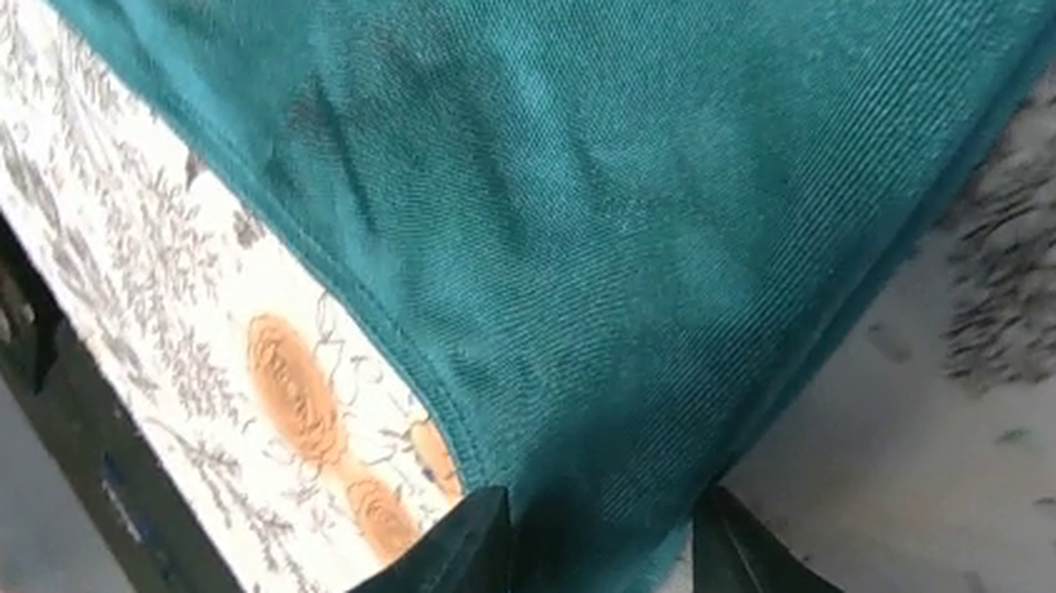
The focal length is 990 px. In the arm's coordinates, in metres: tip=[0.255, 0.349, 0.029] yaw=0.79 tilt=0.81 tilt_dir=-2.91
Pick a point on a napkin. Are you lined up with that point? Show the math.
Napkin: at (634, 98)
Where the gripper would land if lowered vertically: (608, 502)
Error right in the picture ~ -0.002 m
Error up in the picture ~ 0.059 m
Picture right, in the arm's axes = (cos(yaw), sin(yaw)) = (cos(0.79), sin(0.79)) = (0.704, 0.710)
Picture up, in the arm's axes = (-sin(yaw), cos(yaw)) = (-0.710, 0.704)
Move = error right * picture right + error up * picture up = -0.002 * (0.704, 0.710) + 0.059 * (-0.710, 0.704) = (-0.043, 0.040) m
Target = tip + move = (0.255, 0.349) + (-0.043, 0.040) = (0.212, 0.389) m
Length of the move = sqrt((-0.043)**2 + 0.040**2) = 0.059 m
Lined up (within 0.02 m)? 0.059 >= 0.02, so no
